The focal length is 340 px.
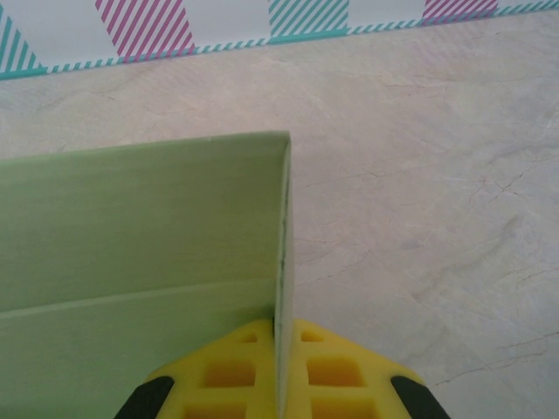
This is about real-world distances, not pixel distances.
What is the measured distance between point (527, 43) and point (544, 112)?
105 mm

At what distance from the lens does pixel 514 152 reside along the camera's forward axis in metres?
0.254

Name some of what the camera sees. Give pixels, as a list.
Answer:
- paper box (141, 227)

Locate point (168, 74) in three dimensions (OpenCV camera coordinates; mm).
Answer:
(-108, -137, 345)

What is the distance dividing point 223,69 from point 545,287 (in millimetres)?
316

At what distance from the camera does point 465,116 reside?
0.920ft

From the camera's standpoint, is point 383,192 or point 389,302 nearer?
point 389,302

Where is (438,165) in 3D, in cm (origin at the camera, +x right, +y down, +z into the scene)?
(12.1, -3.3, 25.2)

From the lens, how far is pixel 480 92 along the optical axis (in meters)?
0.297

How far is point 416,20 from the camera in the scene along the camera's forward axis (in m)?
0.393

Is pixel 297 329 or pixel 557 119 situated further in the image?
pixel 557 119

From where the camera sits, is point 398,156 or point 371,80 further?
point 371,80

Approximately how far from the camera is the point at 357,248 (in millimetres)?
217

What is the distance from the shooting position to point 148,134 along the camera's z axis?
0.293 meters

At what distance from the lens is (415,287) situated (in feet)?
0.655

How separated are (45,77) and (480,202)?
424 millimetres

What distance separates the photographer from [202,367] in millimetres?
67

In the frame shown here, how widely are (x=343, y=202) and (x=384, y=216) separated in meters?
0.029
